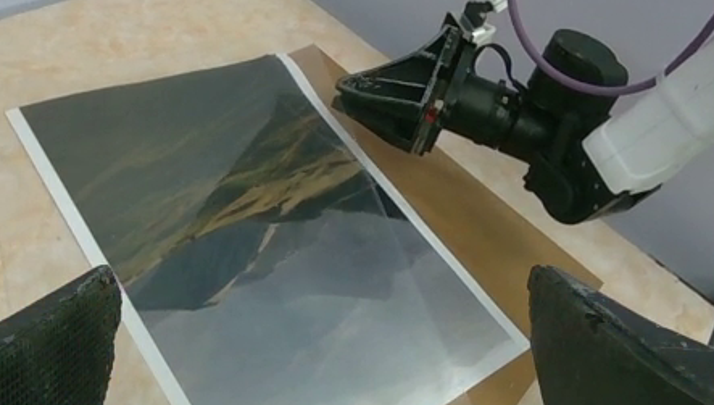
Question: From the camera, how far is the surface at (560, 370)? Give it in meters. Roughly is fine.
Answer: approx. 0.13 metres

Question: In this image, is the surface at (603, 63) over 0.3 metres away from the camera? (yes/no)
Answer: yes

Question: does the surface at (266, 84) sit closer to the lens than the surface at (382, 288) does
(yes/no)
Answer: no

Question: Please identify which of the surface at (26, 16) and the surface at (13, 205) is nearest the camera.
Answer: the surface at (13, 205)

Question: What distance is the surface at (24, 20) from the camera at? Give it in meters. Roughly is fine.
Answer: approx. 0.66 metres

